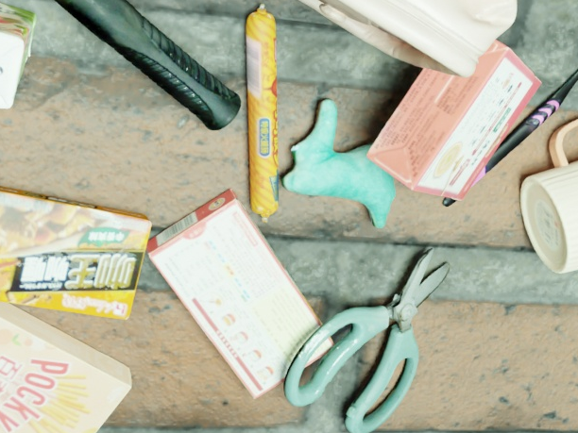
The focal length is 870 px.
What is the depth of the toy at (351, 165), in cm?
64.5
